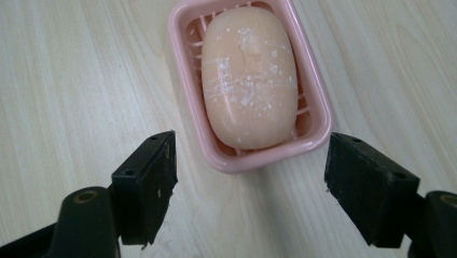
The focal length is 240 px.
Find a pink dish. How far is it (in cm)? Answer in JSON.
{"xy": [192, 14], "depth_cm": 15.8}
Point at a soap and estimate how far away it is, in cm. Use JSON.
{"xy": [248, 62], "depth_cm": 13.6}
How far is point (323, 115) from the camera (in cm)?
14.5
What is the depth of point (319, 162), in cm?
17.2
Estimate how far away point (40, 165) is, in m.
0.178
